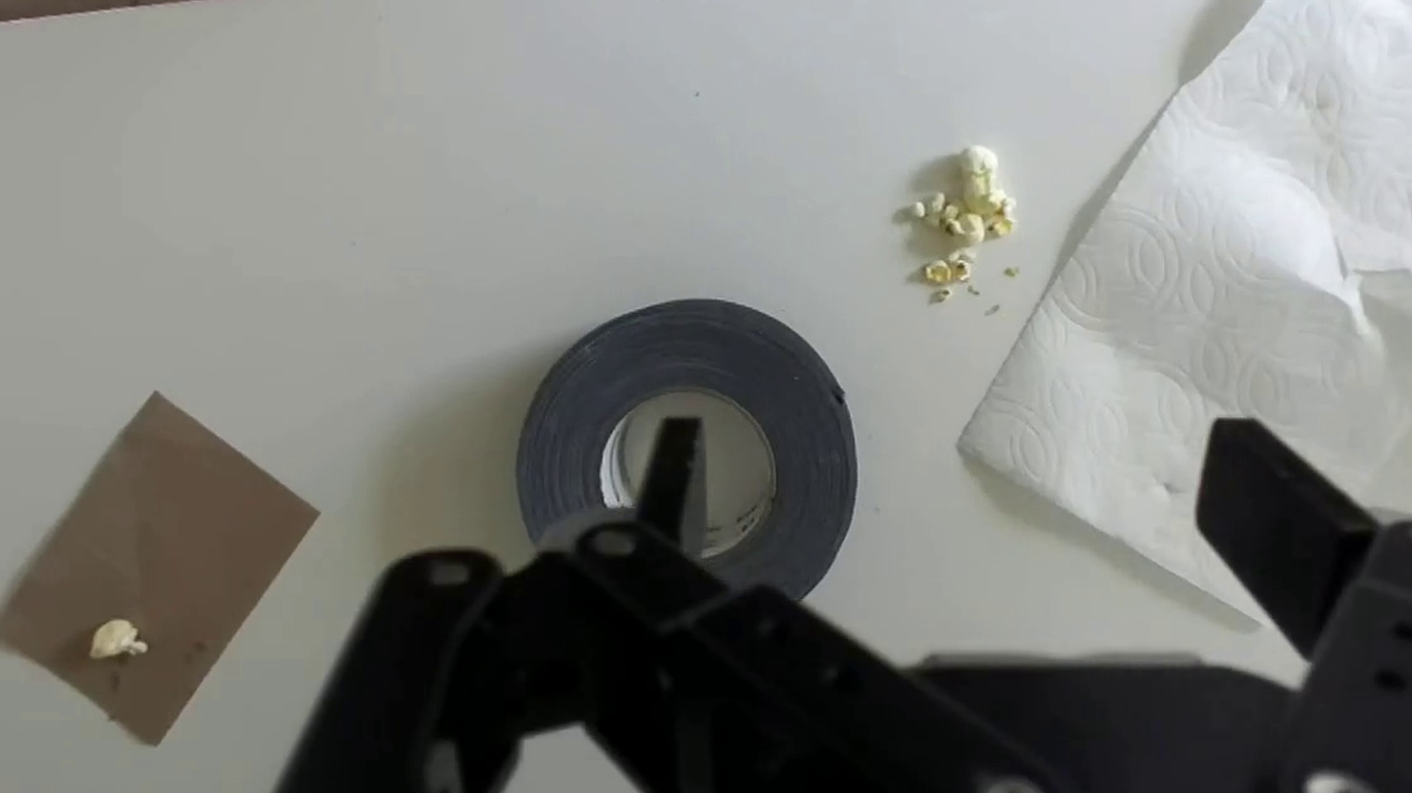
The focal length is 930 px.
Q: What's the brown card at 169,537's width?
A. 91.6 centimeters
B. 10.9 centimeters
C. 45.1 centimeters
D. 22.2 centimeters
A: B. 10.9 centimeters
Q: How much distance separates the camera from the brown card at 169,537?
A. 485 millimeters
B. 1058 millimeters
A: A. 485 millimeters
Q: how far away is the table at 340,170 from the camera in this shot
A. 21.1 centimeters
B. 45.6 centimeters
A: B. 45.6 centimeters
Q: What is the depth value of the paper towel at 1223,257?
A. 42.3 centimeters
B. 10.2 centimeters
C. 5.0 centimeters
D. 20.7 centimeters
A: A. 42.3 centimeters
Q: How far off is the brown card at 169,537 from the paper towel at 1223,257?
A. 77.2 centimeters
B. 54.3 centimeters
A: B. 54.3 centimeters
